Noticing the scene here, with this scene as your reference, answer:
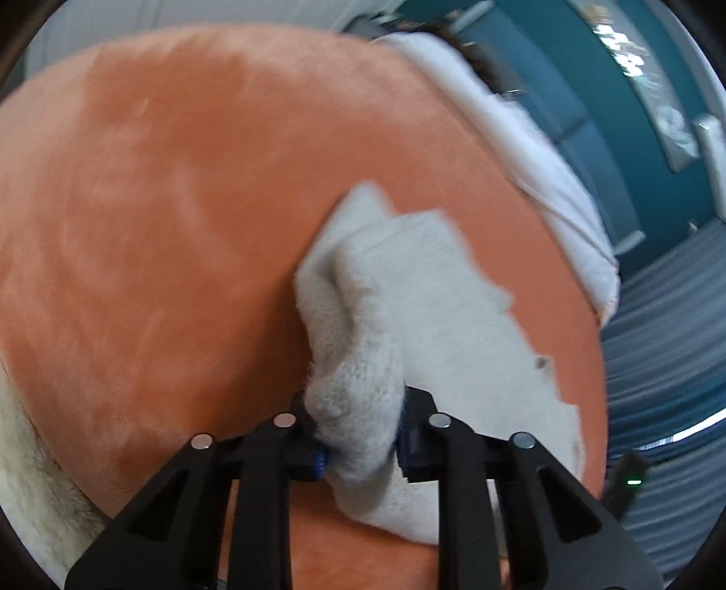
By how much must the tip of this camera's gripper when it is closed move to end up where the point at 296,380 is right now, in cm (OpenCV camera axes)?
(-4.1, 1.7, 3.4)

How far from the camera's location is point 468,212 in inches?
16.75

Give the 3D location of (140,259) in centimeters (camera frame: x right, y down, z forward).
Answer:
(-13.3, -2.2, 12.7)

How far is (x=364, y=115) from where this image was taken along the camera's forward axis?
1.138 ft

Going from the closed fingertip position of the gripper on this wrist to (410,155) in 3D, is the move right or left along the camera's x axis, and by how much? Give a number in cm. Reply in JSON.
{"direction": "right", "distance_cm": 7.3}

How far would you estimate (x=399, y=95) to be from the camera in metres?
0.486

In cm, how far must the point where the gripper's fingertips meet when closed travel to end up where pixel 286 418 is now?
5.3

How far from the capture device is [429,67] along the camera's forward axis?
0.711 meters

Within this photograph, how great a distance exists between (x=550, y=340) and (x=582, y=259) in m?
0.885

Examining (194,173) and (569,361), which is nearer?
(194,173)

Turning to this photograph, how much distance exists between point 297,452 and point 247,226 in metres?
0.156

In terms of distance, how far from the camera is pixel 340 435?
7.6cm

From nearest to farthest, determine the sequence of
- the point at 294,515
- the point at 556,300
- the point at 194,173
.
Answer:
1. the point at 294,515
2. the point at 194,173
3. the point at 556,300

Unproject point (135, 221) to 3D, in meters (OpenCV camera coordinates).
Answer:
(-0.145, -0.048, 0.130)

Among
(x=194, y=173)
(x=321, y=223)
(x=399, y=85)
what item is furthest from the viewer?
(x=399, y=85)

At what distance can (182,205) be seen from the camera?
15.4 cm

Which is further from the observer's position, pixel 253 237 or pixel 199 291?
pixel 253 237

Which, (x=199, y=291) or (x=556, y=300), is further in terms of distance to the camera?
(x=556, y=300)

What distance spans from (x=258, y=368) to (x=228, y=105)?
246 millimetres

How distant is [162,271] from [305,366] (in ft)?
0.354

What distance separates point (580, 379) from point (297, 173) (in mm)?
884

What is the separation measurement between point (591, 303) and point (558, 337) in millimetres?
1044

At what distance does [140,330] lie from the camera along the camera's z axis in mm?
117

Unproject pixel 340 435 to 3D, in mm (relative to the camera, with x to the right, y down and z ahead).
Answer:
(-7, 41, 76)

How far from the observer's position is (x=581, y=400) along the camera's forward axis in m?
0.576

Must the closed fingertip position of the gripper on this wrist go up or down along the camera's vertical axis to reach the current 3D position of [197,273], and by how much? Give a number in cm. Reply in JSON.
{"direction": "up", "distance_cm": 4.9}

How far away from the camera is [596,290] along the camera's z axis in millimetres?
1128
